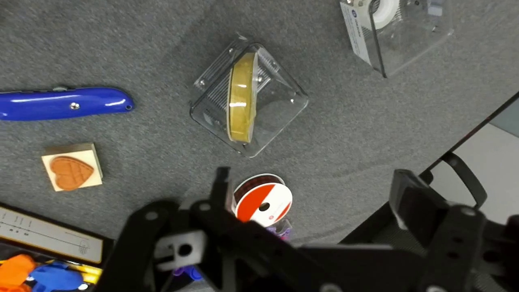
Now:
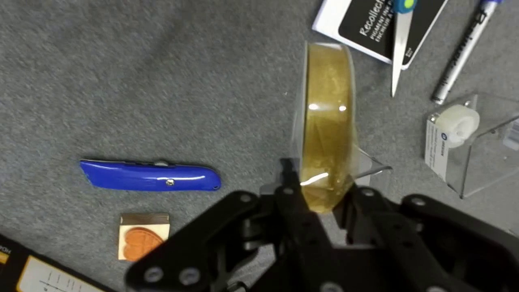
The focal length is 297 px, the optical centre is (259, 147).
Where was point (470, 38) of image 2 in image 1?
out of view
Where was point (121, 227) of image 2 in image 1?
[43, 158]
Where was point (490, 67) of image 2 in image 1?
out of view
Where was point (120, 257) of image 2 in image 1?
[56, 189]
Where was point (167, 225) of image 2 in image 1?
[90, 151]
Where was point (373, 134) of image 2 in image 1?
[286, 28]
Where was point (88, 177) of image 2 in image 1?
out of view
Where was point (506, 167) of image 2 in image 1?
[433, 37]
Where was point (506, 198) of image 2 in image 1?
[469, 85]
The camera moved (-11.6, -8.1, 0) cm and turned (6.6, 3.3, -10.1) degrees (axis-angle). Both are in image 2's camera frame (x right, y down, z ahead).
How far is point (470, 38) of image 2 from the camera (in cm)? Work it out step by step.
In image 1: out of view, so can't triangulate
Depth by eye ≈ 33.6 cm
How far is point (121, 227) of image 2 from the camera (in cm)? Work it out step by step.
In image 1: (43, 158)
Lens distortion: small
Without the rotation = (43, 158) rotated by (-6.6, -3.3, 10.1) degrees = (13, 152)
Parallax in x = 13 - 121 = -108 px
Pixels from centre = 13 - 259 = -246 px
Depth = (focal length · move right - pixels from centre · move ahead) / parallax = (297 · (-11.6) - (-246) · 0) / (-108) = (-3445.2 - 0) / (-108) = -3445.2 / (-108) = 31.9 cm
